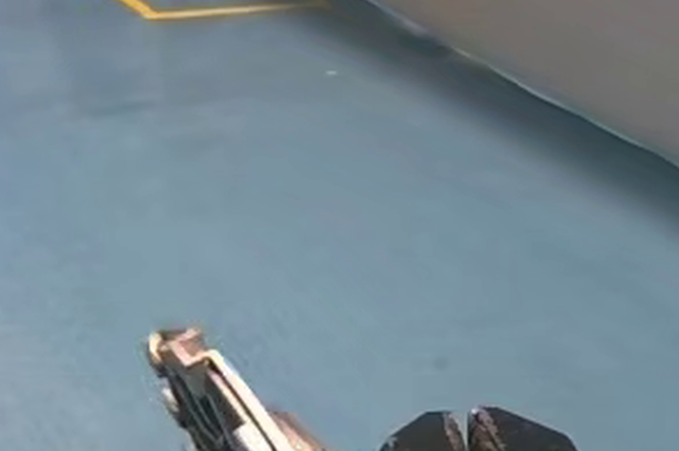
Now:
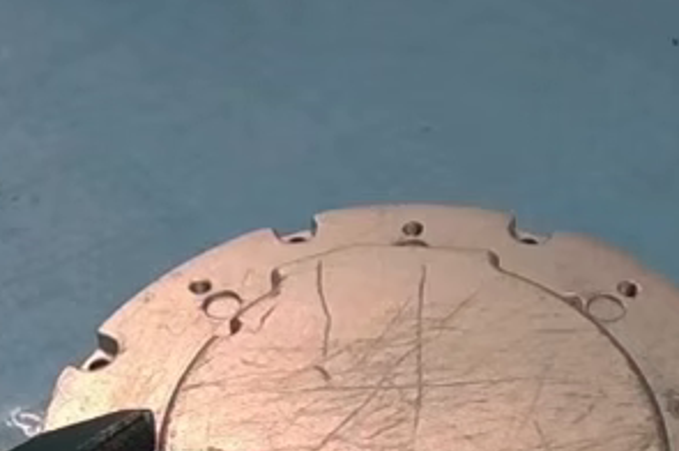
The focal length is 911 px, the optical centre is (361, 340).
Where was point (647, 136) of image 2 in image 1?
out of view
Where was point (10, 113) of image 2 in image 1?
out of view
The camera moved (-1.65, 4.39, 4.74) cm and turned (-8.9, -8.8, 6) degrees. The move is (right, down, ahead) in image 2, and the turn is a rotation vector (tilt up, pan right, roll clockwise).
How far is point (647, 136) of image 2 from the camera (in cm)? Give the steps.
Same point in image 1: out of view, so can't triangulate
Depth by eye ≈ 23.8 cm
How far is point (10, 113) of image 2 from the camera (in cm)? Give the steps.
Same point in image 1: out of view, so can't triangulate
Depth by eye ≈ 25.3 cm
